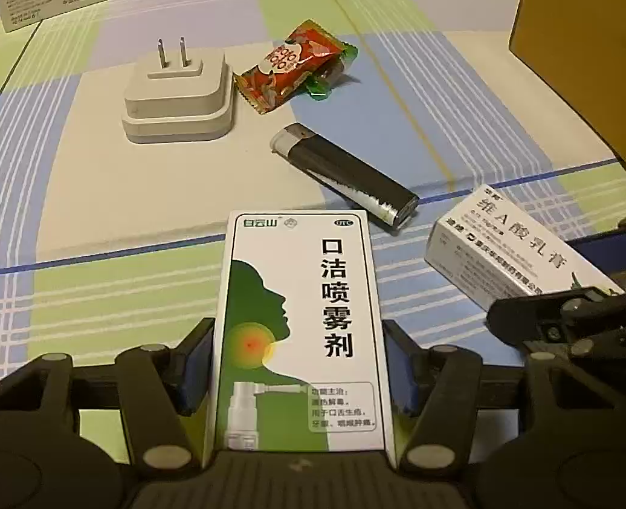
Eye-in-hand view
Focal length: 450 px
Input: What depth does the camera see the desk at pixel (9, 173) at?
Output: 220 millimeters.
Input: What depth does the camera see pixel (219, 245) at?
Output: 200 millimeters.
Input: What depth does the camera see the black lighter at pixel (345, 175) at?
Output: 217 millimeters.
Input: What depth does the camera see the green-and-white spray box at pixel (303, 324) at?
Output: 141 millimeters.
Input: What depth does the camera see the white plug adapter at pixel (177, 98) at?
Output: 221 millimeters.
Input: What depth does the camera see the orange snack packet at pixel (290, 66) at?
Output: 254 millimeters.
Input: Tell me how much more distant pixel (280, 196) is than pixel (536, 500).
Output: 170 millimeters.
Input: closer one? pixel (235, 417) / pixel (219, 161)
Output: Pixel (235, 417).
